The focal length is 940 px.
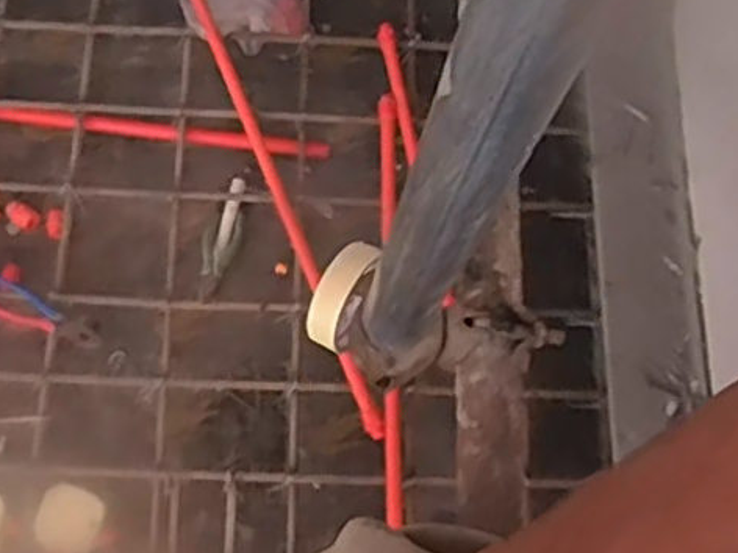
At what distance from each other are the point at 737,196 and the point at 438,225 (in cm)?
53.2

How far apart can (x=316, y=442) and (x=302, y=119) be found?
1.676ft

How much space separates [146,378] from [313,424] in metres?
0.256

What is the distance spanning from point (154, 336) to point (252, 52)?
507 millimetres

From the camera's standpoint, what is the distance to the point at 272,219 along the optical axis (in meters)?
1.431

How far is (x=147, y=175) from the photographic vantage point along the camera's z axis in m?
1.444

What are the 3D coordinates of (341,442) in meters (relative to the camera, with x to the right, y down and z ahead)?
(-0.041, 0.245, 1.373)

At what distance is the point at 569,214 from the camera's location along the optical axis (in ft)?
4.976

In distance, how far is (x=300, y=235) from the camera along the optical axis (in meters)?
1.419

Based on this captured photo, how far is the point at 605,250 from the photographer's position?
1.386 metres

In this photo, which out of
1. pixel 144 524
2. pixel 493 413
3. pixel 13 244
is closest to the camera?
pixel 493 413

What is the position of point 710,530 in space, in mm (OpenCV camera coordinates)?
(122, 91, 345)

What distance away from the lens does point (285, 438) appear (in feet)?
4.495

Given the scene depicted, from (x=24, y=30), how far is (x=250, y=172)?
1.445 ft

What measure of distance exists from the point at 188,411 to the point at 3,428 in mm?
271

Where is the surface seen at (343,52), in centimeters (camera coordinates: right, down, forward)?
(-4.4, -36.5, 155.7)

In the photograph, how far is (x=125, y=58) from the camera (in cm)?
151.7

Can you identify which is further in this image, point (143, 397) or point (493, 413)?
point (143, 397)

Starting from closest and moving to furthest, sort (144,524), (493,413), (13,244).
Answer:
(493,413) < (144,524) < (13,244)

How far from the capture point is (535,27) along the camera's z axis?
0.317 meters

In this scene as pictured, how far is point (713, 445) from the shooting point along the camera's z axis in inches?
13.98

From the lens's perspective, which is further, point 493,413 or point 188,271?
point 188,271

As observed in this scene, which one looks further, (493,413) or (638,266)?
(638,266)
